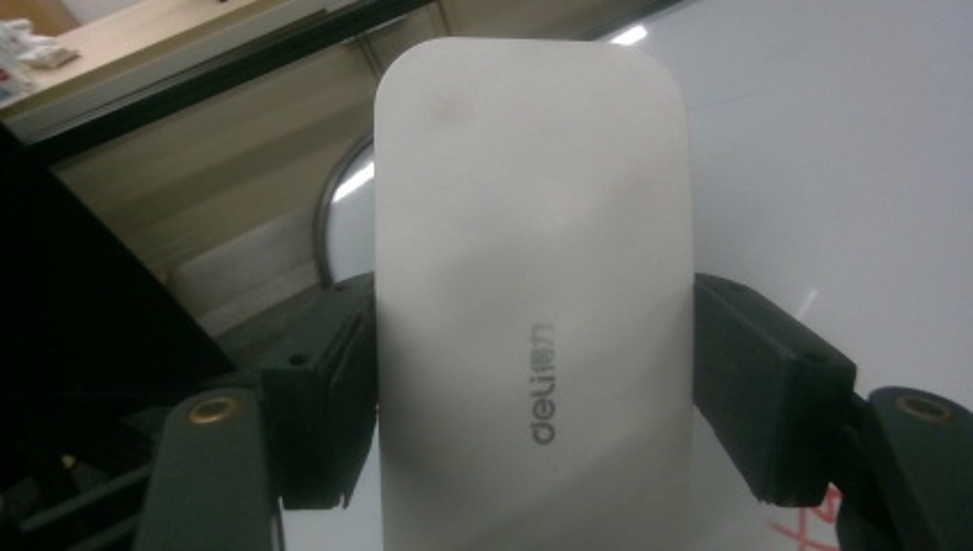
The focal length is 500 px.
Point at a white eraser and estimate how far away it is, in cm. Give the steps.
Pixel: (535, 223)
Endpoints: (377, 295), (691, 295)
Apparent size = 691 − 377 = 314 px
Actual size ≈ 5.9 cm
Distance from the camera = focal length × actual size ÷ apparent size = 500 × 5.9 ÷ 314 = 9.4 cm
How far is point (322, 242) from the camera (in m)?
0.106
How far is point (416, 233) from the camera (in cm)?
9.0
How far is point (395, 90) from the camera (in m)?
0.091
